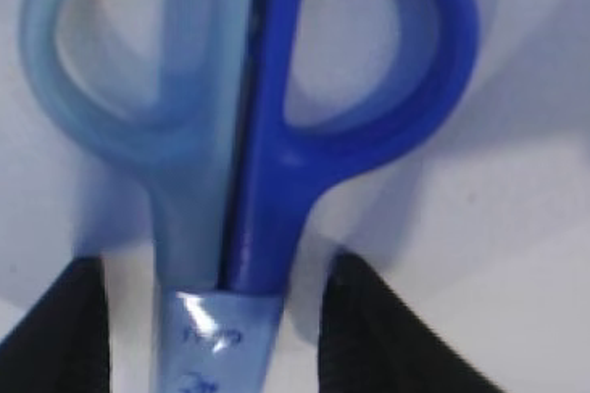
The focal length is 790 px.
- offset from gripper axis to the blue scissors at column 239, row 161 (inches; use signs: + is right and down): +0.2, -1.0
